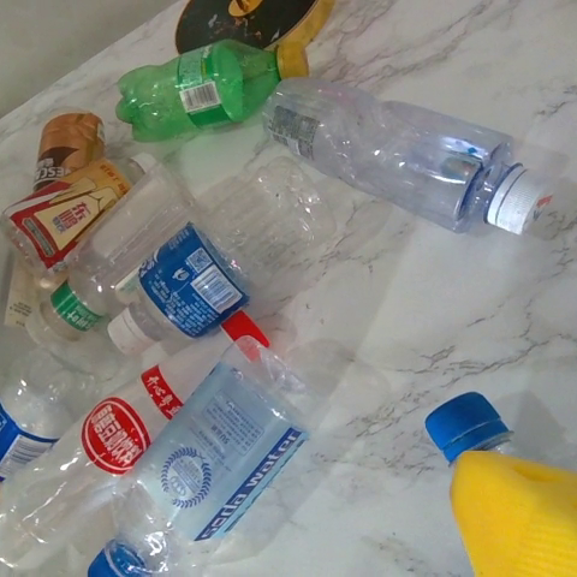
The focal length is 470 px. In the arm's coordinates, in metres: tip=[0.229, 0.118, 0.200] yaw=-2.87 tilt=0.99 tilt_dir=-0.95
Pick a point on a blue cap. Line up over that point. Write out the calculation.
Blue cap: at (465, 423)
Going straight down, the gripper lands at: (397, 511)
Gap right in the image ≈ 0.041 m
Gap up in the image ≈ 0.032 m
Image right, in the arm's axes = (cos(yaw), sin(yaw)) = (cos(-2.87), sin(-2.87)) = (-0.963, -0.268)
Image up, in the arm's axes = (-sin(yaw), cos(yaw)) = (0.268, -0.963)
Move = gap right × image right + gap up × image up = 0.041 × (-0.963, -0.268) + 0.032 × (0.268, -0.963) = (-0.031, -0.042) m
Goal = tip + move = (0.229, 0.118) + (-0.031, -0.042) = (0.198, 0.076) m
Distance to move = √((-0.031)² + (-0.042)²) = 0.052 m
Lined up to begin with (within 0.02 m)? 0.052 ≥ 0.02, so no
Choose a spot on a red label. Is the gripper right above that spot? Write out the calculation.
Red label: at (116, 435)
Going straight down, the gripper lands at: (397, 511)
Gap right in the image ≈ -0.140 m
Gap up in the image ≈ 0.040 m
Image right, in the arm's axes = (cos(yaw), sin(yaw)) = (cos(-2.87), sin(-2.87)) = (-0.963, -0.268)
Image up, in the arm's axes = (-sin(yaw), cos(yaw)) = (0.268, -0.963)
Move = gap right × image right + gap up × image up = -0.140 × (-0.963, -0.268) + 0.040 × (0.268, -0.963) = (0.146, -0.001) m
Goal = tip + move = (0.229, 0.118) + (0.146, -0.001) = (0.375, 0.117) m
Distance to move = √(0.146² + (-0.001)²) = 0.146 m
Lined up (within 0.02 m)? 0.146 ≥ 0.02, so no
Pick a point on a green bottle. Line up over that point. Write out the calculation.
Green bottle: at (222, 81)
Going straight down, the gripper lands at: (397, 511)
Gap right in the image ≈ -0.069 m
Gap up in the image ≈ 0.293 m
Image right, in the arm's axes = (cos(yaw), sin(yaw)) = (cos(-2.87), sin(-2.87)) = (-0.963, -0.268)
Image up, in the arm's axes = (-sin(yaw), cos(yaw)) = (0.268, -0.963)
Move = gap right × image right + gap up × image up = -0.069 × (-0.963, -0.268) + 0.293 × (0.268, -0.963) = (0.145, -0.264) m
Goal = tip + move = (0.229, 0.118) + (0.145, -0.264) = (0.374, -0.146) m
Distance to move = √(0.145² + (-0.264)²) = 0.301 m
Lined up to begin with (within 0.02 m)? 0.301 ≥ 0.02, so no
